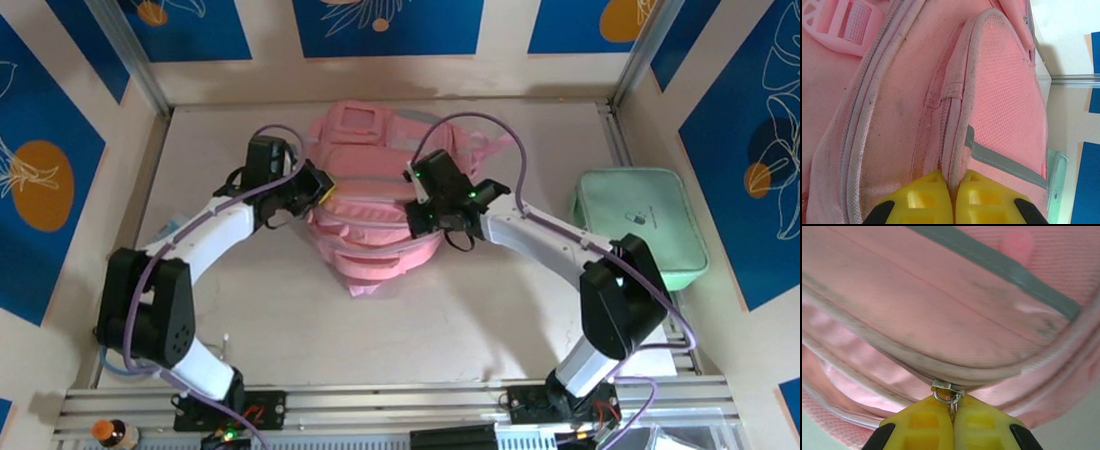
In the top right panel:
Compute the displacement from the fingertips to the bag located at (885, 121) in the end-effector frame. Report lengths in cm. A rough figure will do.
I can touch the bag located at (885, 121) with my fingertips by moving 4 centimeters left, 3 centimeters up and 1 centimeter forward.
